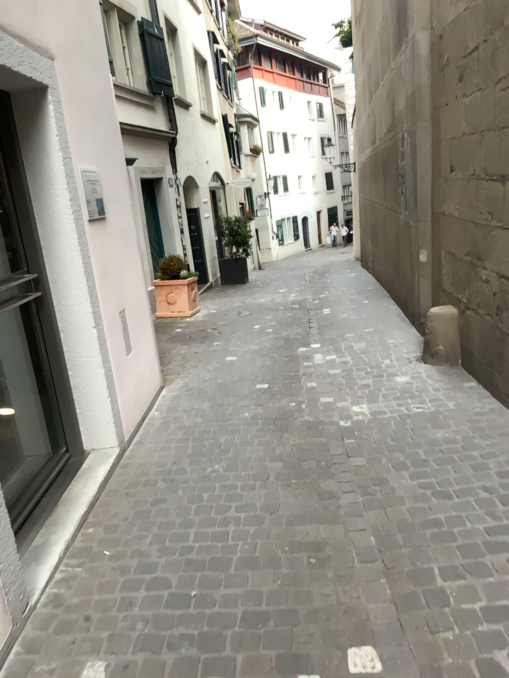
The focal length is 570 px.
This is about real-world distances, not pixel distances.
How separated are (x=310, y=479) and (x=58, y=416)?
1508 millimetres

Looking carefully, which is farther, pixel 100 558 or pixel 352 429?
pixel 352 429

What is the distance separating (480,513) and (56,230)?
2.56 meters

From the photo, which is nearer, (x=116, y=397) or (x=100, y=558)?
(x=100, y=558)

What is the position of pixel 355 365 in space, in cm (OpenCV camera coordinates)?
(86, 25, 490)

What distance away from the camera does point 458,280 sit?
4.52 meters

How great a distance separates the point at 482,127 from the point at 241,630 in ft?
11.1

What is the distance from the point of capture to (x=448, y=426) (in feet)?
11.4

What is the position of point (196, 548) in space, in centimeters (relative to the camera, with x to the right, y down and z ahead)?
(-26, 92, 248)

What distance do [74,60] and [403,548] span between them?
3314 mm

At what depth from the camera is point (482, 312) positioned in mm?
3979

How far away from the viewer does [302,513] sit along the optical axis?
270 cm

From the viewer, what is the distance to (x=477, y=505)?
8.44 ft

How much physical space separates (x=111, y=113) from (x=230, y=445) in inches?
92.4

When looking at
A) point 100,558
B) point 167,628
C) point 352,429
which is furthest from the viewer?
point 352,429

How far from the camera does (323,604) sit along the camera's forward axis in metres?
2.10

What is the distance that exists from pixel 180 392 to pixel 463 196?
2.67m

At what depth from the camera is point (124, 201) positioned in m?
4.00

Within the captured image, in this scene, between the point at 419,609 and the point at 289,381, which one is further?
the point at 289,381

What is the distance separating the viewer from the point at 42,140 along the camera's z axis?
2969mm

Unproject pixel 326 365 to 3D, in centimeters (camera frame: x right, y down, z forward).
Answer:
(62, 25, 500)

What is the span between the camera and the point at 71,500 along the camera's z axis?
2863mm

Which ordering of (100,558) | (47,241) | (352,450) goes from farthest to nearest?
1. (352,450)
2. (47,241)
3. (100,558)
